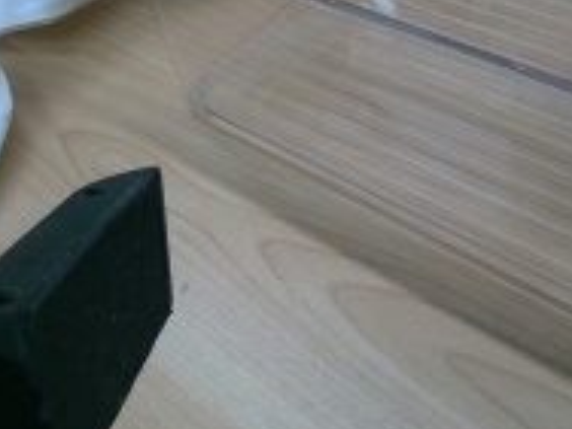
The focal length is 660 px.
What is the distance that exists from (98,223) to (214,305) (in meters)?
0.12

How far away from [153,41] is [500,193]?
0.16 m

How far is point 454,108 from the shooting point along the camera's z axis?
23.3cm

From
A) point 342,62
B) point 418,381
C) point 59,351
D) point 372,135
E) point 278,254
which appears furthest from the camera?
point 342,62

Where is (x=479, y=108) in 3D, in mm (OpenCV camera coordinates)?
(70, -39, 231)

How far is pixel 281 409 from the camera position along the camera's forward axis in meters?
0.18

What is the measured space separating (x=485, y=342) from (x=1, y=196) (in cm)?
17.2

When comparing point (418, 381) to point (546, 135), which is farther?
point (546, 135)

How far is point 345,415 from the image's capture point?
17.5 centimetres

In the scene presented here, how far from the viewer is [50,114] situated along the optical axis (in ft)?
0.88

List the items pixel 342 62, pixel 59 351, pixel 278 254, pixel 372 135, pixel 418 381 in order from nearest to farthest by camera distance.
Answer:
1. pixel 59 351
2. pixel 418 381
3. pixel 278 254
4. pixel 372 135
5. pixel 342 62

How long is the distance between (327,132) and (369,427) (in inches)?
4.16

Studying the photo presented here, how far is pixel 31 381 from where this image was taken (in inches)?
2.74

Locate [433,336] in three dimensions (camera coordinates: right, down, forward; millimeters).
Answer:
(41, 34, 183)

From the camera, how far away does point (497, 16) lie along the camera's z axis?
0.26 metres

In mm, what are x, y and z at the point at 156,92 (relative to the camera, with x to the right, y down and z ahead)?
(-50, -48, 266)

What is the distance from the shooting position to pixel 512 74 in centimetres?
13.1

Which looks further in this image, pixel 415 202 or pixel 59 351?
pixel 415 202

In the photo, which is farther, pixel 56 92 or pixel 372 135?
pixel 56 92

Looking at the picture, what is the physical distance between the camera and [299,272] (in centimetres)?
20.4

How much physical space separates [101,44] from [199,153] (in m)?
0.09

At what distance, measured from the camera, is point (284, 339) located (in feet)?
0.63

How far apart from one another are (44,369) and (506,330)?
13.9 centimetres
